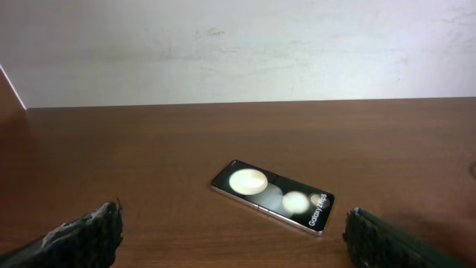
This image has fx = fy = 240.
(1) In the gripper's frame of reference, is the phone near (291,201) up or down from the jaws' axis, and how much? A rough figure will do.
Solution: down: 150mm
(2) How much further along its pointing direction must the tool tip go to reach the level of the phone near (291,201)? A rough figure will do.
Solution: 180mm
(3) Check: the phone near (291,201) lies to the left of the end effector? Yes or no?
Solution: no
